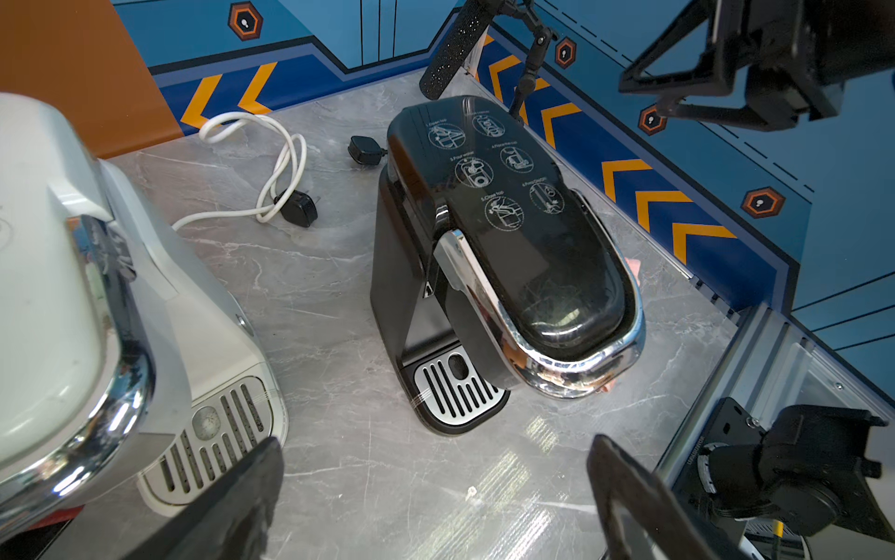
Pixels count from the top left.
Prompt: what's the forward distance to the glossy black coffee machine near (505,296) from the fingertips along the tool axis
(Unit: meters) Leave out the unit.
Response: 0.072

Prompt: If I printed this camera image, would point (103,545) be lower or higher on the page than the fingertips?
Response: lower

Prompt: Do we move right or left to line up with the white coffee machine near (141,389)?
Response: left

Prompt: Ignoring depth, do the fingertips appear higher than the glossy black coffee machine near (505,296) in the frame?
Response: no

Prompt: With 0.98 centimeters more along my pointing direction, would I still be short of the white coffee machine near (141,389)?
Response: yes

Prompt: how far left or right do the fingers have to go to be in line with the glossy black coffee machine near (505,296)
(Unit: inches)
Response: right by 1.3

